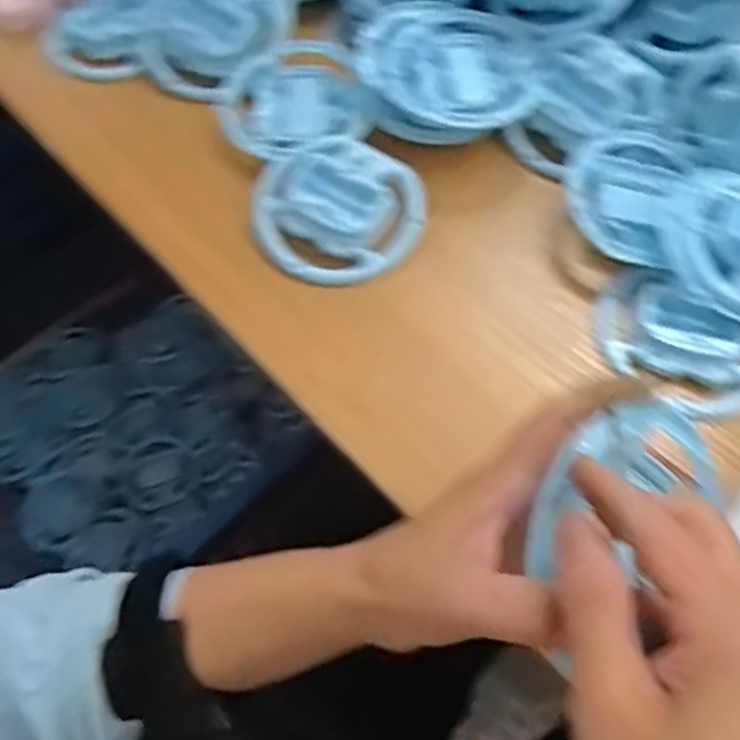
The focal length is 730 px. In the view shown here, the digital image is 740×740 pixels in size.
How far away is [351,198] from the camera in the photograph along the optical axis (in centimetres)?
45.0

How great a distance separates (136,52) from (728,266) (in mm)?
446

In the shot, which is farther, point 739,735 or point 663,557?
point 663,557

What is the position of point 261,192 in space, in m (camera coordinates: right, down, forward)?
(-0.070, -0.117, 0.475)

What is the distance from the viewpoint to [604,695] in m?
0.20

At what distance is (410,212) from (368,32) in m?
0.14

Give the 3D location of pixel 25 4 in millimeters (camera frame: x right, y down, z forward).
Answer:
(-278, -298, 588)

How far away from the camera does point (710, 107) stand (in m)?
0.45

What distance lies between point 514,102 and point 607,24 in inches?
4.41

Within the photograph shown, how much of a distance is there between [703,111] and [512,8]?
0.17 metres

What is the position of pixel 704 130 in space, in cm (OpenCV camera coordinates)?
(22.0, -15.8, 45.3)

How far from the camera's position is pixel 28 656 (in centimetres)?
31.3

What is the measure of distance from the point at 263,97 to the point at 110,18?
0.15 metres

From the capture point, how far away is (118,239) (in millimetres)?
1171

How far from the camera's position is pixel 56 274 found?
1.17 metres

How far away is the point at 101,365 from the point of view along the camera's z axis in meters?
1.16

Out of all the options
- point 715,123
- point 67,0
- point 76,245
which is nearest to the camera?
point 715,123

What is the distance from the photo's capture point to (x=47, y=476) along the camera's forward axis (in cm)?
109.3

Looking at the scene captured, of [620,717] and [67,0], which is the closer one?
[620,717]

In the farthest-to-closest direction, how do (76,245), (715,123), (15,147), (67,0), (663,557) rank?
1. (76,245)
2. (15,147)
3. (67,0)
4. (715,123)
5. (663,557)

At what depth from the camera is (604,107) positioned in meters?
0.47

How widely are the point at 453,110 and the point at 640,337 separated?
0.620 ft

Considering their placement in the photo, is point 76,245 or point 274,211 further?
point 76,245
